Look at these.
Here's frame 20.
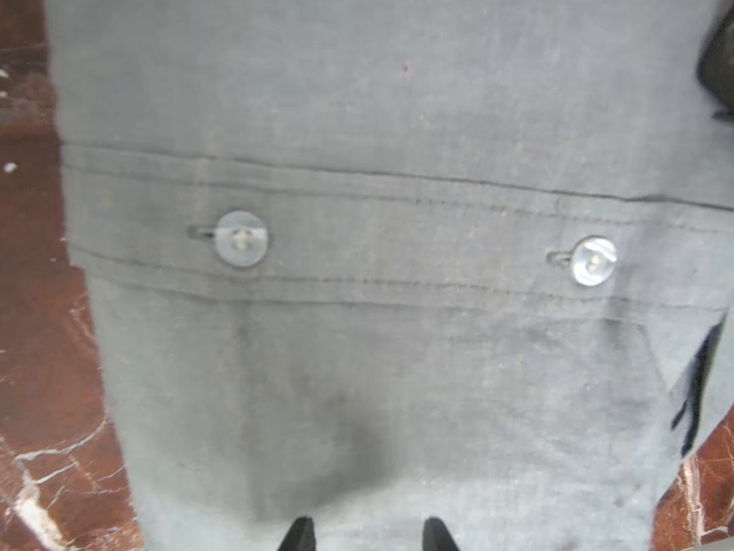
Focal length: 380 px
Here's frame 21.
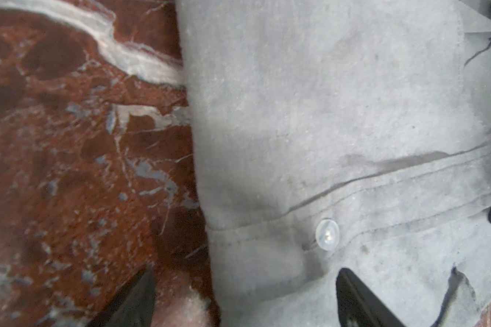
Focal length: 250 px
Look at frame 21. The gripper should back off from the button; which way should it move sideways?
Left.

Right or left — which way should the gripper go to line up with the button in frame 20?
Left.

